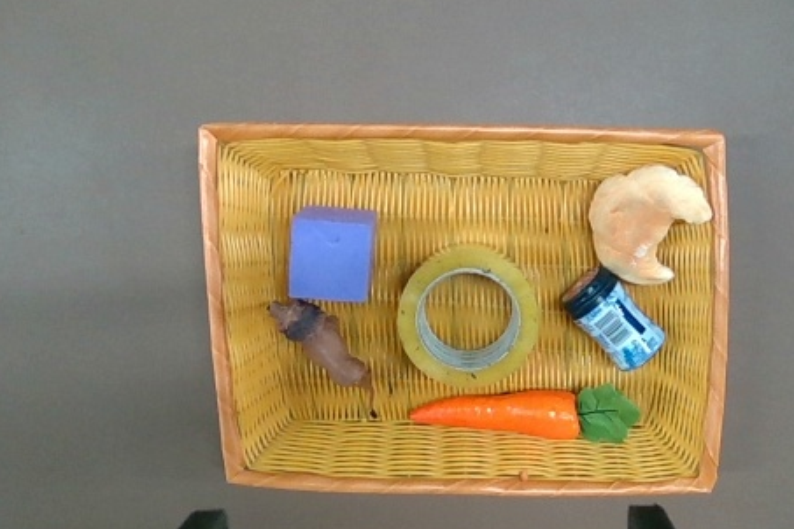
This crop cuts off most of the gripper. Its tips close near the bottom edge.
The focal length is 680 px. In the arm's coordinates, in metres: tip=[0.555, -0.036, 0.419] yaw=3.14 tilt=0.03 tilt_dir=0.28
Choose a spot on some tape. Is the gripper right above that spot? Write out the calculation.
Tape: pixel (465, 368)
Where the gripper would land: (471, 280)
Offset right in the image ≈ -0.005 m
Offset up in the image ≈ -0.067 m
Image right, in the arm's axes = (cos(yaw), sin(yaw)) = (cos(3.14), sin(3.14)) = (-1.000, 0.002)
Image up, in the arm's axes = (-sin(yaw), cos(yaw)) = (-0.002, -1.000)
Move = offset right × image right + offset up × image up = -0.005 × (-1.000, 0.002) + (-0.067) × (-0.002, -1.000) = (0.005, 0.067) m
Goal = tip + move = (0.555, -0.036) + (0.005, 0.067) = (0.560, 0.031) m
Length of the move = √(0.005² + 0.067²) = 0.067 m
Lined up (within 0.02 m)? 0.067 ≥ 0.02, so no
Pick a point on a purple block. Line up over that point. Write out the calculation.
Purple block: pixel (333, 240)
Where the gripper would land: (471, 280)
Offset right in the image ≈ -0.101 m
Offset up in the image ≈ 0.041 m
Image right, in the arm's axes = (cos(yaw), sin(yaw)) = (cos(3.14), sin(3.14)) = (-1.000, 0.002)
Image up, in the arm's axes = (-sin(yaw), cos(yaw)) = (-0.002, -1.000)
Move = offset right × image right + offset up × image up = -0.101 × (-1.000, 0.002) + 0.041 × (-0.002, -1.000) = (0.101, -0.041) m
Goal = tip + move = (0.555, -0.036) + (0.101, -0.041) = (0.656, -0.077) m
Length of the move = √(0.101² + (-0.041)²) = 0.109 m
Lined up before moving (within 0.02 m)? 0.109 ≥ 0.02, so no
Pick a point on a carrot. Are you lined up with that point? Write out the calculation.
Carrot: pixel (528, 412)
Where the gripper would land: (471, 280)
Offset right in the image ≈ 0.046 m
Offset up in the image ≈ -0.108 m
Image right, in the arm's axes = (cos(yaw), sin(yaw)) = (cos(3.14), sin(3.14)) = (-1.000, 0.002)
Image up, in the arm's axes = (-sin(yaw), cos(yaw)) = (-0.002, -1.000)
Move = offset right × image right + offset up × image up = 0.046 × (-1.000, 0.002) + (-0.108) × (-0.002, -1.000) = (-0.046, 0.108) m
Goal = tip + move = (0.555, -0.036) + (-0.046, 0.108) = (0.509, 0.072) m
Length of the move = √((-0.046)² + 0.108²) = 0.117 m
Lined up (within 0.02 m)? 0.117 ≥ 0.02, so no
